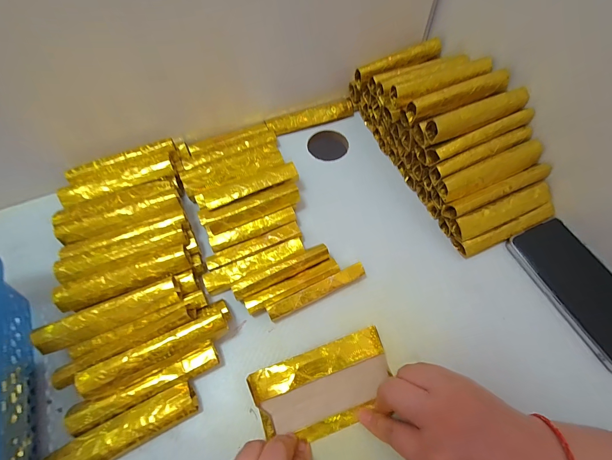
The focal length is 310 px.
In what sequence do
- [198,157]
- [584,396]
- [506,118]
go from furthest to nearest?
[198,157], [506,118], [584,396]

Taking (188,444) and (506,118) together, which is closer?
(188,444)

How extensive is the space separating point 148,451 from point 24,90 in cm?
50.0

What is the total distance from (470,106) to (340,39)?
338mm

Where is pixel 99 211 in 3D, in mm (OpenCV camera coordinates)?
(-237, -21, 356)

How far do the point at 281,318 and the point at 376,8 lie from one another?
525 millimetres

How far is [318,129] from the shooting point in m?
0.465

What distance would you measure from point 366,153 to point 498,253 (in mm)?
211

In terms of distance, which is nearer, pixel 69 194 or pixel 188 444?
pixel 188 444

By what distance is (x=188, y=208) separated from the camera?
15.70 inches

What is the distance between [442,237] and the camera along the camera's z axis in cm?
38.6

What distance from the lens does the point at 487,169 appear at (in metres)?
0.358

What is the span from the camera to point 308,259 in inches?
13.49

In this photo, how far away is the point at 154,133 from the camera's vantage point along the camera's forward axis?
1.910ft

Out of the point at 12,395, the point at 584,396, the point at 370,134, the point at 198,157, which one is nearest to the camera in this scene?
the point at 12,395

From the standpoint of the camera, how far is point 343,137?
459mm

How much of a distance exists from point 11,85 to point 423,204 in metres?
0.582

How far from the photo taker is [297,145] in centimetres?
45.3

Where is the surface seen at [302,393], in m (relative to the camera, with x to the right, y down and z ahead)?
(-0.003, 0.159, 0.302)

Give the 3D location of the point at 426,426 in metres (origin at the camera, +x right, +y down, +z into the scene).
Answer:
(0.089, 0.146, 0.230)

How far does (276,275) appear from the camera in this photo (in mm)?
335

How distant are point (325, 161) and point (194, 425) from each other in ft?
1.135

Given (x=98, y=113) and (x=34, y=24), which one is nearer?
(x=34, y=24)
